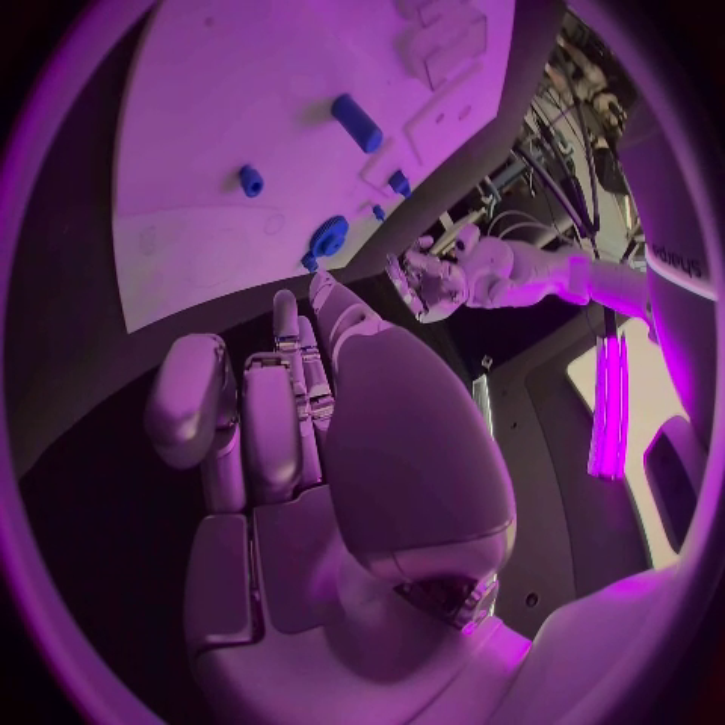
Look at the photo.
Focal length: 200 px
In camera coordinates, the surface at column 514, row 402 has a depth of 1.99 meters.
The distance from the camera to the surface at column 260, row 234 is 0.17 meters.
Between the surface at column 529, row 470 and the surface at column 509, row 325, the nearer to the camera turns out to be the surface at column 529, row 470.
